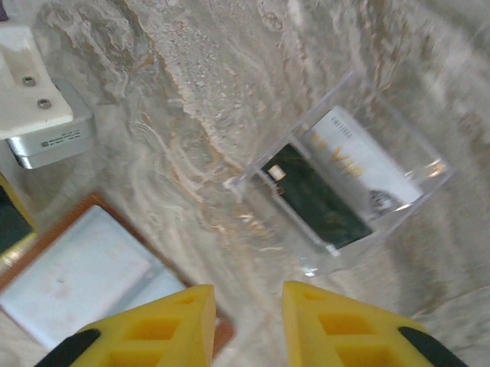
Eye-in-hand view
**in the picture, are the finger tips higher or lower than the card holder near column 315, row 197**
Lower

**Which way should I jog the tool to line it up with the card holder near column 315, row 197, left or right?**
right

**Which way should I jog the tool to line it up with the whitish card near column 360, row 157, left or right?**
right

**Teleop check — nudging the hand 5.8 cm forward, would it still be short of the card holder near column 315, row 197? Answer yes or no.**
Yes

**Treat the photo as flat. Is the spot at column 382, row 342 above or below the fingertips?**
Below

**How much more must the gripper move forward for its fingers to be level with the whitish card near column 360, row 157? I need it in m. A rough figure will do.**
0.13

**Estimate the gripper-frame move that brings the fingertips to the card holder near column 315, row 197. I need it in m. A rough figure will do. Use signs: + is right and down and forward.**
0.05, 0.03, 0.13

